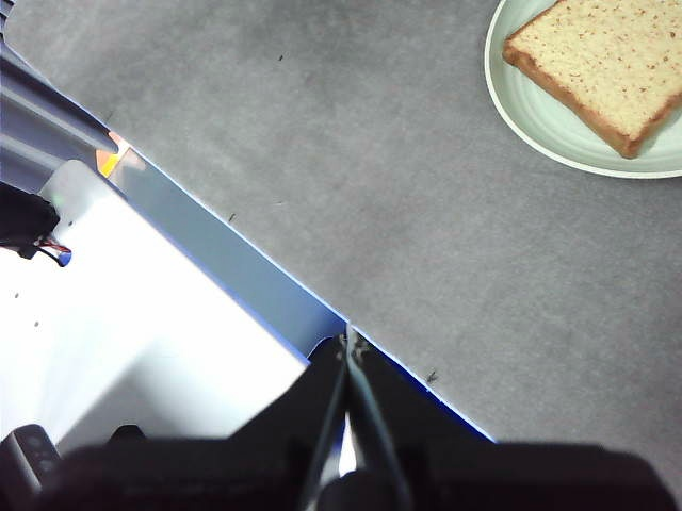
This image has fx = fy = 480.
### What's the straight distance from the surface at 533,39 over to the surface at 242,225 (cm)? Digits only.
26.3

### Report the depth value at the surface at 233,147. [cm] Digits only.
44.1

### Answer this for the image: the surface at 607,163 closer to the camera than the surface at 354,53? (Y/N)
Y

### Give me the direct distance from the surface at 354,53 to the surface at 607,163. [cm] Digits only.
22.4

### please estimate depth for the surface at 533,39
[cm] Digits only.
32.8

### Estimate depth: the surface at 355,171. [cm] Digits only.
38.3

